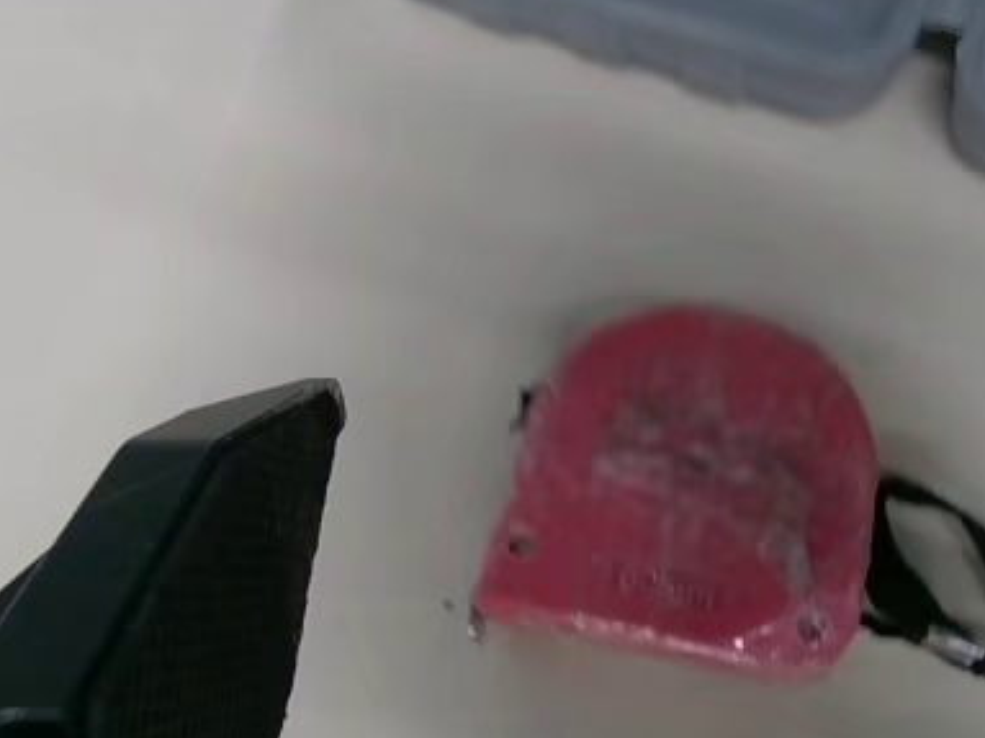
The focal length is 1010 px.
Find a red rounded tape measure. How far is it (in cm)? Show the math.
Position in the image: (677, 500)
Opposite edges: (520, 449), (872, 515)
Span in pixels = √((872 − 520)² + (515 − 449)²) = 358 px
True span ≈ 5.5 cm
Distance from the camera = focal length × true span / span in pixels = 1010 × 5.5 / 358 = 15.5 cm
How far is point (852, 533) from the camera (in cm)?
15.0
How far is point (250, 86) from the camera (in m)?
0.215
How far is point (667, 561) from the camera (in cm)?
14.9
